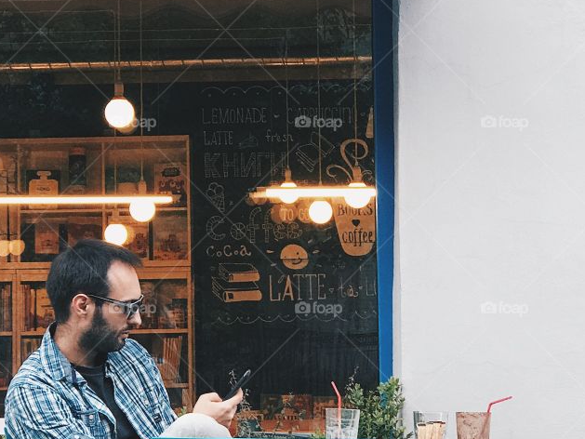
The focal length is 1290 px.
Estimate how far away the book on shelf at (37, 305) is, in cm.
630.5
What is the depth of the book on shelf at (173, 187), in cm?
649.2
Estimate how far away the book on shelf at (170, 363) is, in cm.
638.7
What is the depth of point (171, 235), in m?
6.469
